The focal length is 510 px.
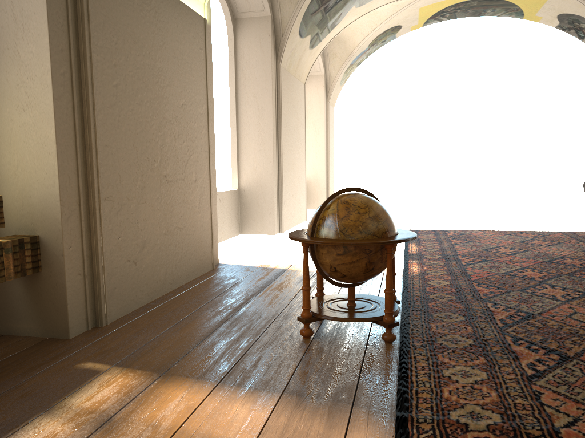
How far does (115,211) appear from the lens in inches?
219

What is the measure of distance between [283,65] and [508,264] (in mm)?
7530

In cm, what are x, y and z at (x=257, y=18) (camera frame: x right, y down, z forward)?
(-82, -501, 1204)

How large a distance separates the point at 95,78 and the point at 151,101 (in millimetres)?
1157

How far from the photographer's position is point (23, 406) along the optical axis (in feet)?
11.7

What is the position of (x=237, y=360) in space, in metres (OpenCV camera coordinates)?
(-0.47, 1.13, 4.35)

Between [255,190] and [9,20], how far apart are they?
26.6 feet

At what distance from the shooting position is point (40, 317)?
501cm

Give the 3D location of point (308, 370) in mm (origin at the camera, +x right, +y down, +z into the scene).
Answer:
(132, 1154, 4112)

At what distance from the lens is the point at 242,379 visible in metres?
3.97

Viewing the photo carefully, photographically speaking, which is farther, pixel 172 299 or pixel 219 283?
pixel 219 283

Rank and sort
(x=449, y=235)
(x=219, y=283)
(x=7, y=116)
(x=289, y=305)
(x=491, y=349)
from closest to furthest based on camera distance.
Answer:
1. (x=491, y=349)
2. (x=7, y=116)
3. (x=289, y=305)
4. (x=219, y=283)
5. (x=449, y=235)

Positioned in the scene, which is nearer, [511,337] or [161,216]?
[511,337]

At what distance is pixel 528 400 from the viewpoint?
3.49 m

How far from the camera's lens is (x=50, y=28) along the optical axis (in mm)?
4647

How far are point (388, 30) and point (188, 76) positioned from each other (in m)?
13.8

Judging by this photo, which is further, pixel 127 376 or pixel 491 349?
pixel 491 349

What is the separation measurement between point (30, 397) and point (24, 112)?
265cm

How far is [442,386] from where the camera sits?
372 centimetres

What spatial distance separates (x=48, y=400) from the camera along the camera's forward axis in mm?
3644

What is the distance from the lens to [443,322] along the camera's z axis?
17.3 feet

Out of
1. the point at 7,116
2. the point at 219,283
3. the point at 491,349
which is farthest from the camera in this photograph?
the point at 219,283

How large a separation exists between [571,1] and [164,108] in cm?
1590
